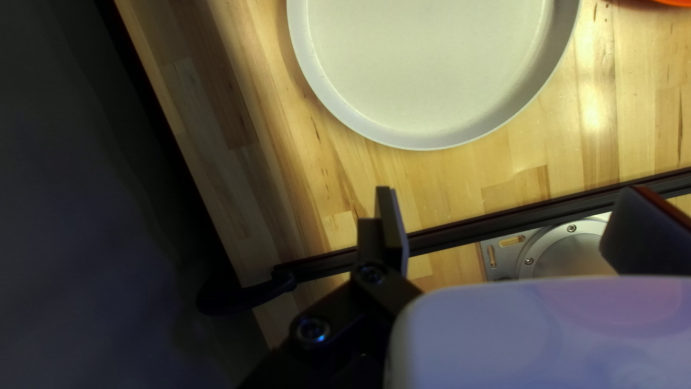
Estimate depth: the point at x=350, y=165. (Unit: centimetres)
40.2
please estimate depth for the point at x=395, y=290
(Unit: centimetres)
9.7
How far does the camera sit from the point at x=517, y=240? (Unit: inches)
16.7
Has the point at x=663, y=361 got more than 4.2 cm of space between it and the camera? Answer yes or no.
yes
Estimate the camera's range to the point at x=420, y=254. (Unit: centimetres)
43.7
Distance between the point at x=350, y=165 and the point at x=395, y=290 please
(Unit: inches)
12.2
